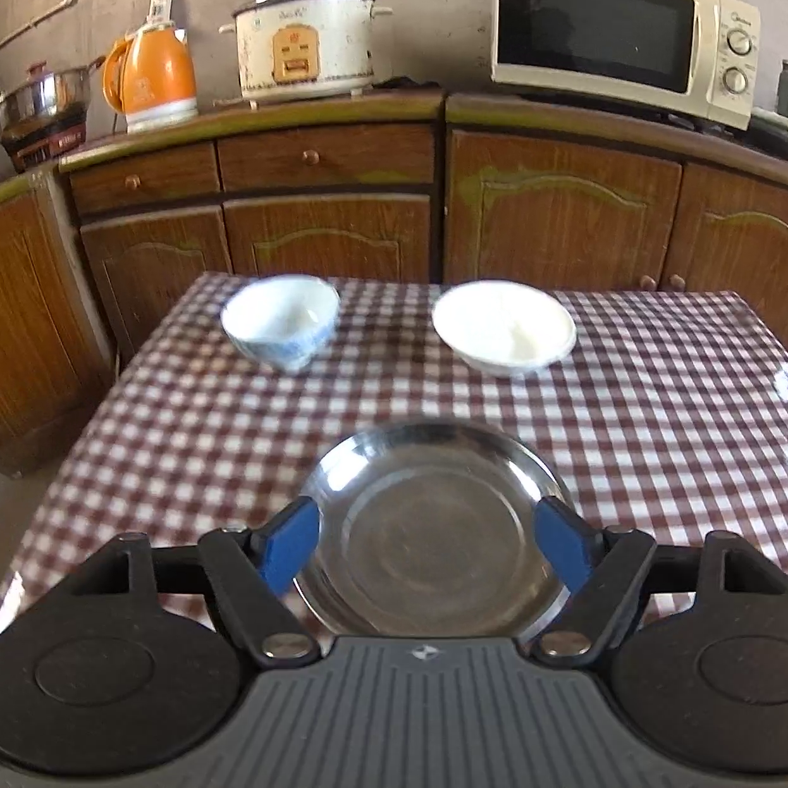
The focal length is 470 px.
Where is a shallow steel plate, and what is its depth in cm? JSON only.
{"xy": [436, 528], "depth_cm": 36.3}
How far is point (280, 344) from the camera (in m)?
0.45
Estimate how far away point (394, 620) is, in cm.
30.2
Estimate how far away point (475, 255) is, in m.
0.75
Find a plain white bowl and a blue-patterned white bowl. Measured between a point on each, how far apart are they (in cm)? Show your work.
Plain white bowl: pixel (503, 329), depth: about 54.5 cm
Blue-patterned white bowl: pixel (279, 319), depth: about 53.3 cm
Difference in the image plane: about 26.4 cm
Depth difference = 54.5 - 53.3 = 1.2 cm
Straight-line distance = sqrt(difference in the image plane^2 + depth difference^2) = sqrt(26.4^2 + 1.2^2) = 26.4 cm
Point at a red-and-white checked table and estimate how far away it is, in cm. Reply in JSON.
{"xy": [683, 408], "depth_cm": 47.1}
